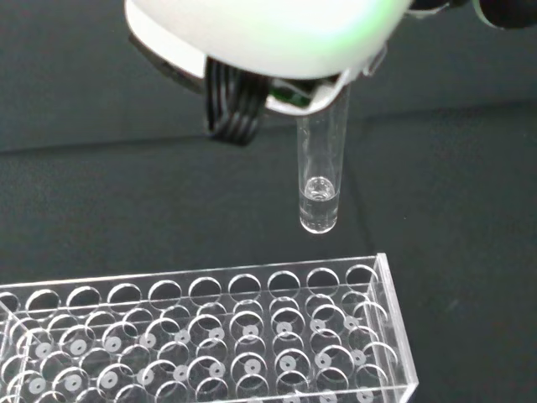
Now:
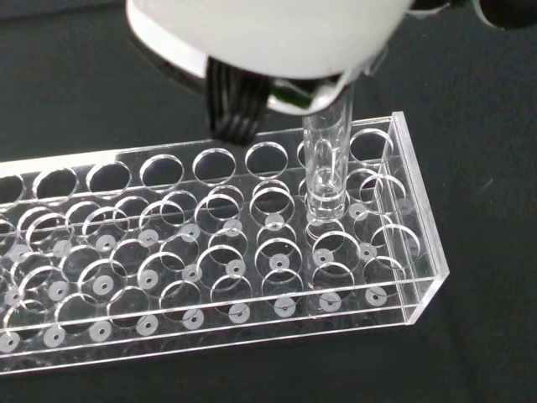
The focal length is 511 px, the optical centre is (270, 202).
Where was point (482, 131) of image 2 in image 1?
[450, 260]
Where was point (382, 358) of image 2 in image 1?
out of view
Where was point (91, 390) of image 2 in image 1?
out of view
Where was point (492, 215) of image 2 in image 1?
[458, 331]
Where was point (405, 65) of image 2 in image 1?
[389, 202]
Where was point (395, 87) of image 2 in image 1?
[381, 220]
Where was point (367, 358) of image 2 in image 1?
out of view
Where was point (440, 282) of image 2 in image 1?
[412, 389]
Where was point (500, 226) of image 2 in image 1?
[464, 340]
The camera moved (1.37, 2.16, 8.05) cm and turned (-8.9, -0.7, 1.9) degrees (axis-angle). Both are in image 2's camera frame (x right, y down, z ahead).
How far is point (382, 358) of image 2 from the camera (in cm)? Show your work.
In image 1: out of view, so can't triangulate
Depth: about 25.6 cm
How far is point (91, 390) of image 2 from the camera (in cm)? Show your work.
In image 1: out of view, so can't triangulate
Depth: about 25.5 cm
